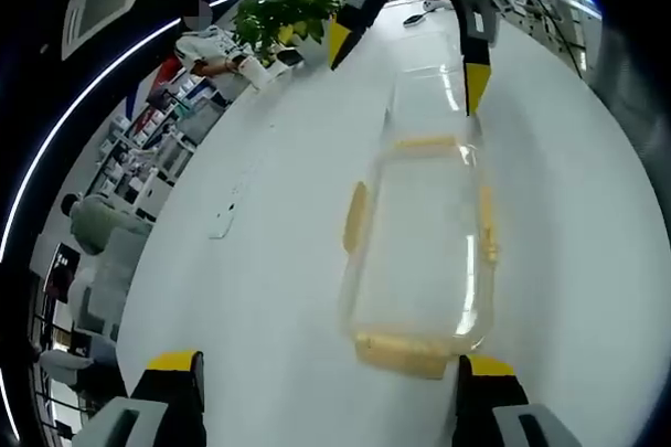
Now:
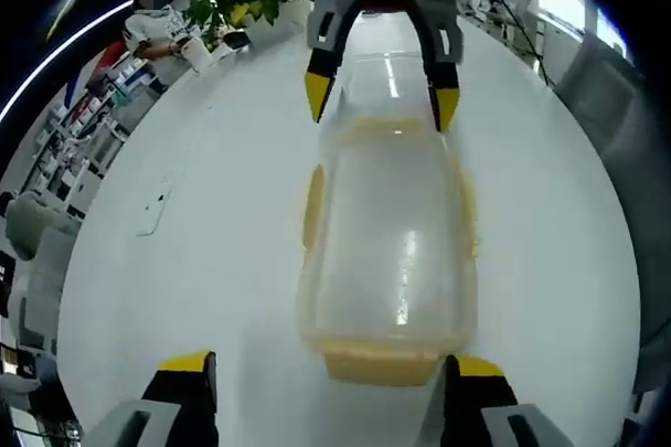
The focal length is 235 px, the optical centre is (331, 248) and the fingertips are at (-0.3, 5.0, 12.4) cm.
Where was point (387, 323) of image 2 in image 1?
[414, 321]
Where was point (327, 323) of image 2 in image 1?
[362, 320]
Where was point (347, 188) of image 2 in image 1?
[387, 200]
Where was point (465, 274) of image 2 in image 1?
[485, 279]
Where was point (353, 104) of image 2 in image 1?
[396, 121]
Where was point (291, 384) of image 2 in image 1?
[330, 375]
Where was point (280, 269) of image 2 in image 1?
[327, 272]
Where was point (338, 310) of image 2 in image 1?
[373, 309]
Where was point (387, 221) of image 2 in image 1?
[420, 230]
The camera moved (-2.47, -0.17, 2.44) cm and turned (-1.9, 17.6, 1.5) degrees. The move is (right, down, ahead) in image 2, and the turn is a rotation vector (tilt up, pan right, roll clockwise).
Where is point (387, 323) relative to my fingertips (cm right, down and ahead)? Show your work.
Match in image 1: (414, 321)
Lens distortion: small
Without the rotation = (414, 321) rotated by (1.9, -17.6, -1.5) degrees = (340, 307)
Disparity in x = 340 - 387 = -47 px
Pixels from centre = 340 - 331 = 9 px
Depth = (focal length * move right - pixels from centre * move ahead) / disparity = (235 * (-2.47) - 9 * 2.44) / (-47) = (-580.45 - 21.96) / (-47) = -602.41 / (-47) = 12.8 cm
Right of the camera ~ 3.2 cm
Down from the camera ~ 4.3 cm
Offset = (right, down, depth) - fingertips = (3.2, 4.3, 12.8) - (-0.3, 5.0, 12.4) = (3.5, -0.7, 0.4) cm
If I closed now, would that point be between the fingertips? maybe
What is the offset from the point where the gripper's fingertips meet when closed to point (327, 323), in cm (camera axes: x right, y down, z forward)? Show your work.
Match in image 1: (362, 320)
Lens distortion: small
Without the rotation = (362, 320) rotated by (1.9, -17.6, -1.5) degrees = (291, 312)
Disparity in x = 291 - 327 = -36 px
Pixels from centre = 291 - 331 = -40 px
Depth = (focal length * move right - pixels from centre * move ahead) / disparity = (235 * (-2.47) - (-40) * 2.44) / (-36) = (-580.45 - (-97.6)) / (-36) = -482.85 / (-36) = 13.4 cm
Right of the camera ~ -0.3 cm
Down from the camera ~ 4.5 cm
Offset = (right, down, depth) - fingertips = (-0.3, 4.5, 13.4) - (-0.3, 5.0, 12.4) = (0.0, -0.5, 1.0) cm
If I closed now, would that point be between the fingertips? maybe
